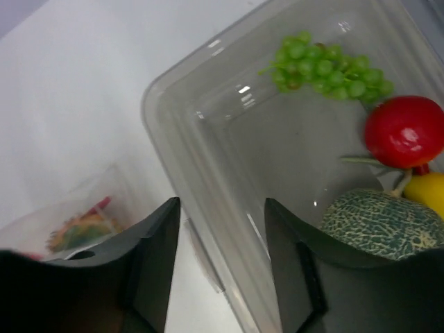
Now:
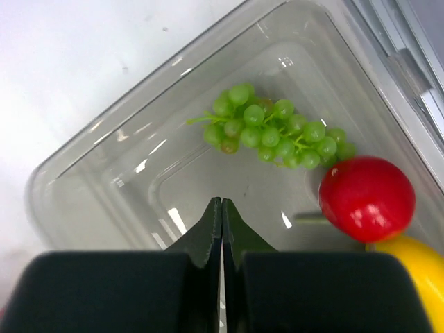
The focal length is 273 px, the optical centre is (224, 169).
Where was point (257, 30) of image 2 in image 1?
[320, 2]
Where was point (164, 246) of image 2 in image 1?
[226, 174]
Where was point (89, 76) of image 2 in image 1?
[188, 37]
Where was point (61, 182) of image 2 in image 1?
[164, 98]
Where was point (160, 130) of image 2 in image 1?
[236, 78]
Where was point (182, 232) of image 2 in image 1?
[242, 163]
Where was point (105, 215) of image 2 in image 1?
[182, 145]
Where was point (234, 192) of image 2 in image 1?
[290, 131]
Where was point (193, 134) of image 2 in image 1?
[262, 82]
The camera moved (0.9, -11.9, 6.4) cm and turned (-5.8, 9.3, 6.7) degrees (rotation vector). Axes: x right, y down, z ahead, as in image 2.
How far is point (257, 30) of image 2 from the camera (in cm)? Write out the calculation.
Same point in image 1: (320, 2)
Lens distortion: small
Without the rotation = (320, 2) rotated by (5.8, -9.3, -6.7) degrees = (256, -39)
Parallax in y = -39 − 30 = -69 px
Pixels from centre = -39 − 169 = -208 px
Depth = (focal length × move down − pixels from centre × move ahead) ÷ parallax = (273 × (-11.9) − (-208) × 6.4) ÷ (-69) = (-3248.7 − (-1331.2)) ÷ (-69) = -1917.5 ÷ (-69) = 27.8 cm
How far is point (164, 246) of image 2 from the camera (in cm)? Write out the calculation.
Same point in image 1: (226, 174)
Lens distortion: small
Without the rotation = (226, 174) rotated by (5.8, -9.3, -6.7) degrees = (180, 149)
Parallax in y = 149 − 246 = -97 px
Pixels from centre = 149 − 169 = -20 px
Depth = (focal length × move down − pixels from centre × move ahead) ÷ parallax = (273 × (-11.9) − (-20) × 6.4) ÷ (-97) = (-3248.7 − (-128)) ÷ (-97) = -3120.7 ÷ (-97) = 32.2 cm
